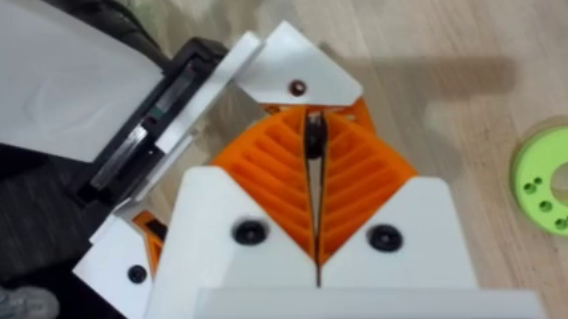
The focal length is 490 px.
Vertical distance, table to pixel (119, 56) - 211 mm
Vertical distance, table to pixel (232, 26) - 0 mm
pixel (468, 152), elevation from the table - 0 mm
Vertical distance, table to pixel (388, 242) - 320 mm
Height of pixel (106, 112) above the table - 205 mm
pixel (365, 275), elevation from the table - 329 mm
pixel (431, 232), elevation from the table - 317 mm
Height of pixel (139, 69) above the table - 201 mm
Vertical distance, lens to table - 413 mm
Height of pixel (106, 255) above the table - 182 mm
